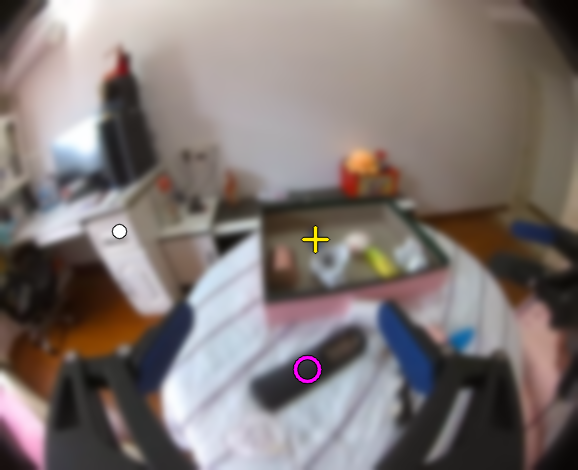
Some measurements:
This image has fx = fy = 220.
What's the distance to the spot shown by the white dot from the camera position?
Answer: 0.79 metres.
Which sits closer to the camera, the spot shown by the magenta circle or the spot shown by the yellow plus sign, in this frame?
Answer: The spot shown by the magenta circle.
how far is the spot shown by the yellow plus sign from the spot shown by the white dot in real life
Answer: 0.87 metres.
